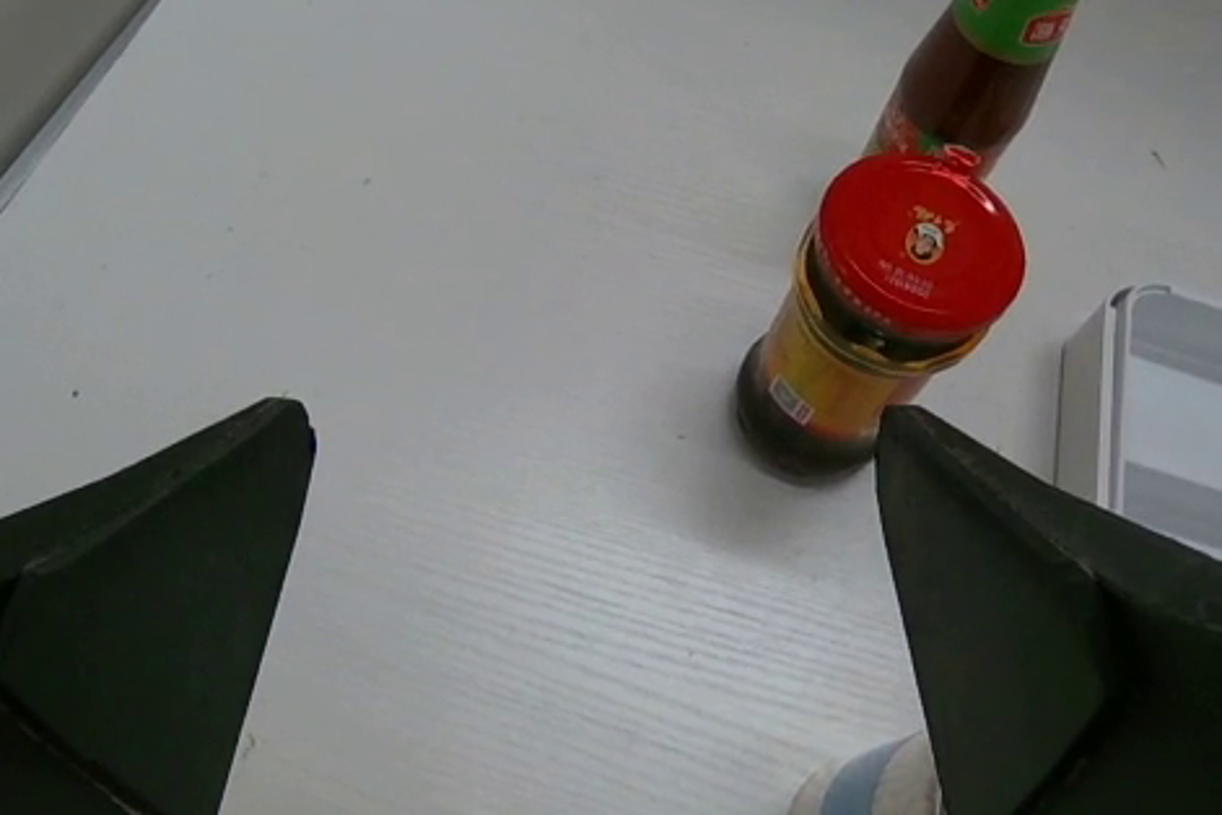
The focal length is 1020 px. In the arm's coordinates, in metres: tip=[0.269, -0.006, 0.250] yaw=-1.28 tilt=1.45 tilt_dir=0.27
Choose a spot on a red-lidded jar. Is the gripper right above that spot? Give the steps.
Red-lidded jar: pixel (911, 250)
Spot straight below the gripper: (501, 724)
Offset right in the image ≈ 0.108 m
Offset up in the image ≈ 0.114 m
Image right, in the arm's axes = (cos(yaw), sin(yaw)) = (cos(-1.28), sin(-1.28)) = (0.287, -0.958)
Image up, in the arm's axes = (-sin(yaw), cos(yaw)) = (0.958, 0.287)
Move = offset right * image right + offset up * image up = 0.108 * (0.287, -0.958) + 0.114 * (0.958, 0.287) = (0.140, -0.071) m
Goal = tip + move = (0.269, -0.006) + (0.140, -0.071) = (0.409, -0.077) m
Distance to move = sqrt(0.140^2 + (-0.071)^2) = 0.157 m
Lined up (within 0.02 m)? 0.157 >= 0.02, so no
